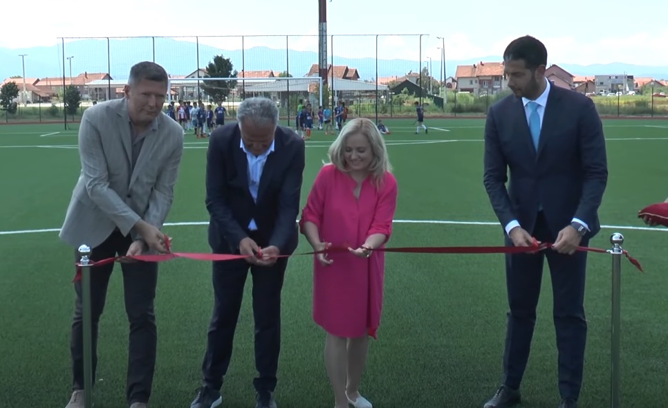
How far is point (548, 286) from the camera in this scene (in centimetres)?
778

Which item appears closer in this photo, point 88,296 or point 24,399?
point 88,296

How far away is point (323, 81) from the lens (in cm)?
4728

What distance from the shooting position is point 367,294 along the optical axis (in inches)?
181

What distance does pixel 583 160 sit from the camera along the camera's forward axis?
4492 millimetres

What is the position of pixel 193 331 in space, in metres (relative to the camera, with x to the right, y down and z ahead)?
(-1.12, 1.02, 6.35)

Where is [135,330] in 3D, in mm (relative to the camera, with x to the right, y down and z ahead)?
(-1161, 744, 4660)

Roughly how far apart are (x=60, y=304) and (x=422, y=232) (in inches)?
197

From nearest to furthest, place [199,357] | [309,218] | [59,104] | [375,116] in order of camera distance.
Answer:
[309,218] < [199,357] < [375,116] < [59,104]

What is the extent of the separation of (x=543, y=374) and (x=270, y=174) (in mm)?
2375

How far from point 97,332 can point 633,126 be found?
40.7 meters

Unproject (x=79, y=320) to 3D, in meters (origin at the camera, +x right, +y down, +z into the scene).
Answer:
(-1.50, 0.69, 4.69)

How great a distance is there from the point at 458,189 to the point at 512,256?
10599 mm

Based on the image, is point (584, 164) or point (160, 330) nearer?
point (584, 164)

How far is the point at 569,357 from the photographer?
183 inches

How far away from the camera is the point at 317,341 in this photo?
6074mm

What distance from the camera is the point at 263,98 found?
4.46m

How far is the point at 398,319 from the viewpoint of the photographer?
6648 millimetres

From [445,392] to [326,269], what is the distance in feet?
4.04

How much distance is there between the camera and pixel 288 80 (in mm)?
45438

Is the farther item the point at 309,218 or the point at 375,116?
the point at 375,116

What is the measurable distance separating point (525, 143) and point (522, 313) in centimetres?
104

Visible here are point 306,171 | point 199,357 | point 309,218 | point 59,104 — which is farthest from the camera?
point 59,104
